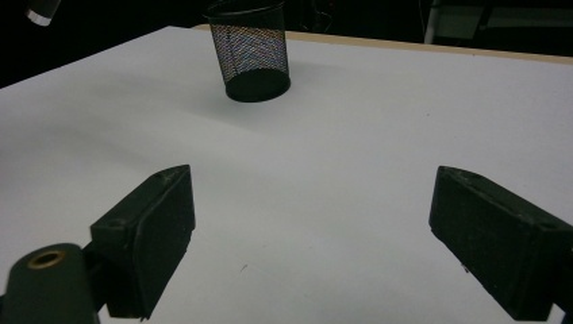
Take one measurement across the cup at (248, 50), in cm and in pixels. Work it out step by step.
Real size ≈ 7.6 cm
Edge pixels: (216, 52), (285, 48)
Apparent size = sqrt((285 - 216)^2 + (52 - 48)^2) = 69 px
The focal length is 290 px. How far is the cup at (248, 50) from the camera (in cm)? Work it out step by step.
Distance = focal length * real size / apparent size = 290 * 7.6 / 69 = 31.9 cm
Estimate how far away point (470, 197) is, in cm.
7.8
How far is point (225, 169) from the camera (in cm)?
25.9
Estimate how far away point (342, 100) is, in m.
0.329
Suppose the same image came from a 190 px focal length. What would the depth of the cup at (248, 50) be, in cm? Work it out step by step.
Distance = focal length * real size / apparent size = 190 * 7.6 / 69 = 20.9 cm
